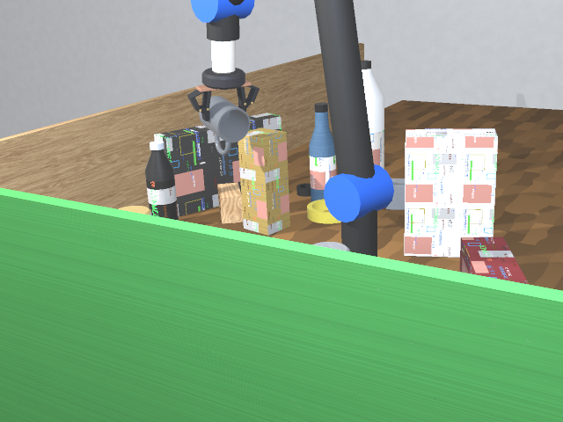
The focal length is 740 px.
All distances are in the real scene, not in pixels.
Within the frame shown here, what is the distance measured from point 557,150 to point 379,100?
66.9 centimetres

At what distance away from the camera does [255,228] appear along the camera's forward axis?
5.054ft

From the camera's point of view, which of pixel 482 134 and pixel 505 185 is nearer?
pixel 482 134

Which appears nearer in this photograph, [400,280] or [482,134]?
[400,280]

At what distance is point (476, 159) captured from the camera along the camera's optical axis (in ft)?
4.28

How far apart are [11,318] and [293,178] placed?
1056mm

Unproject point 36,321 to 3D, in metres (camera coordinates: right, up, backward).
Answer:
(-0.309, -0.139, -0.925)

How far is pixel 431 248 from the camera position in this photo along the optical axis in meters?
1.37

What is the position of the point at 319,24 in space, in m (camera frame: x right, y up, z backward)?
(0.058, 0.286, -1.127)

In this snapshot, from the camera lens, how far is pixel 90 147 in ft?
5.67

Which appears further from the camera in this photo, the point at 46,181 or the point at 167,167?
the point at 46,181

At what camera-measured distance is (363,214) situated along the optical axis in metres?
1.17

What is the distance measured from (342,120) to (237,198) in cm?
49.5

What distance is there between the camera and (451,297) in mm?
602

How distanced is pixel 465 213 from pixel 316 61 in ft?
4.47

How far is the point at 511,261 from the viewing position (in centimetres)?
116.4

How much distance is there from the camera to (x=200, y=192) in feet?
5.50
